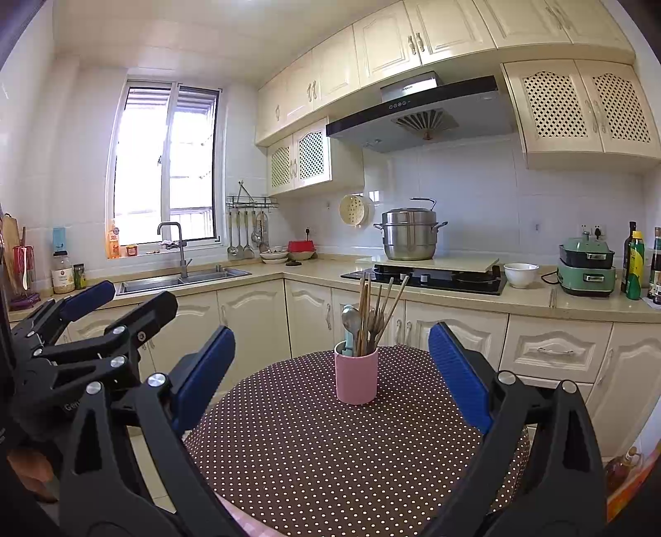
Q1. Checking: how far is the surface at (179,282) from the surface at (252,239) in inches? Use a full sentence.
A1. As the crow flies, the surface at (179,282) to the surface at (252,239) is 28 inches.

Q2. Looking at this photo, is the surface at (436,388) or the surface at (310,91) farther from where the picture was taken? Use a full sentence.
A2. As for the surface at (436,388) and the surface at (310,91), the farther away is the surface at (310,91).

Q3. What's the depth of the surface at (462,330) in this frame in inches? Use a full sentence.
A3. Measured from the camera, the surface at (462,330) is 29 inches away.

